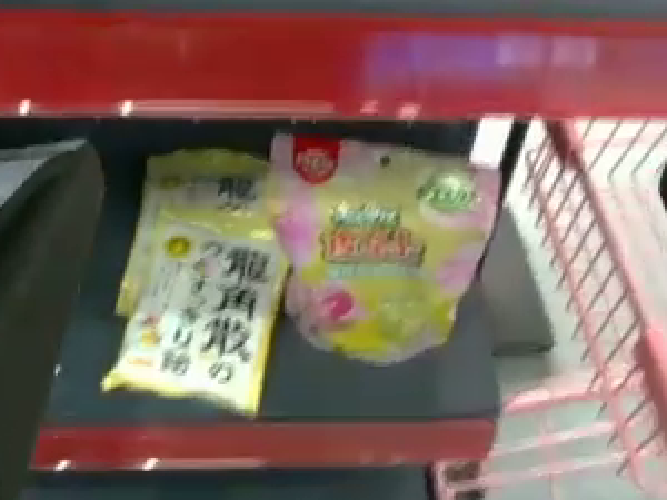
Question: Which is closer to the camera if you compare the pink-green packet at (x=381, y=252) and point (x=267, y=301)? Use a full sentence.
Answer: Of the pink-green packet at (x=381, y=252) and point (x=267, y=301), the shallower in depth is the pink-green packet at (x=381, y=252).

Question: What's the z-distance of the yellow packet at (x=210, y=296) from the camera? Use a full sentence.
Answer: Seen from the camera, the yellow packet at (x=210, y=296) lies at a depth of 64.9 cm.

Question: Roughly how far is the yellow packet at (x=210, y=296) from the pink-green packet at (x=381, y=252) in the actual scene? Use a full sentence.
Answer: Going straight from the yellow packet at (x=210, y=296) to the pink-green packet at (x=381, y=252) covers 17.4 cm.

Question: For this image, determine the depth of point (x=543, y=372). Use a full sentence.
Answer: Measured from the camera, point (x=543, y=372) is 118.9 cm away.

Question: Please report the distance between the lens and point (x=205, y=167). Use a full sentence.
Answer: From the viewpoint of this photo, point (x=205, y=167) is 74.1 cm away.

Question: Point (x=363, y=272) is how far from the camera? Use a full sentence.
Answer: Point (x=363, y=272) has a depth from the camera of 57.8 cm.

